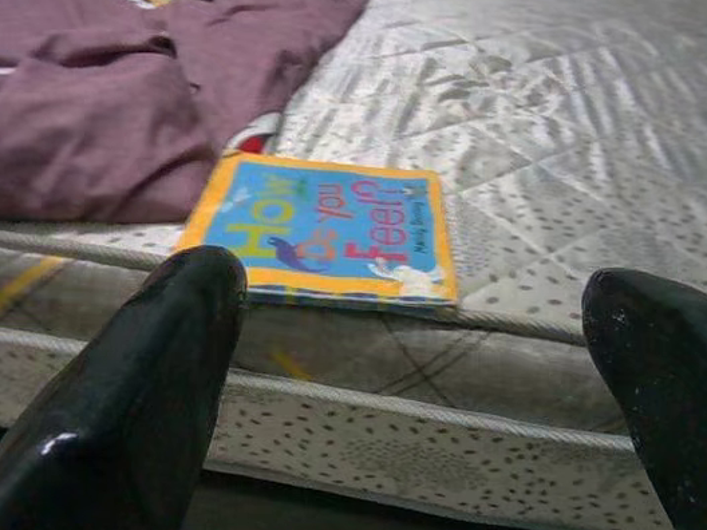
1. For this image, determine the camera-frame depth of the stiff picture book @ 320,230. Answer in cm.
About 40.6 cm.
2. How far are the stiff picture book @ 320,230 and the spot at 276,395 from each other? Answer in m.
I'd say 0.124 m.
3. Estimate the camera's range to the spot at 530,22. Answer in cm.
84.8 cm.
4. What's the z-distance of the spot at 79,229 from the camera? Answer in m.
Roughly 0.419 m from the viewpoint.
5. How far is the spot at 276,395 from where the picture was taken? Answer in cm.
Depth: 39.8 cm.
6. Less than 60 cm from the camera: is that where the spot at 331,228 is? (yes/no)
Yes.
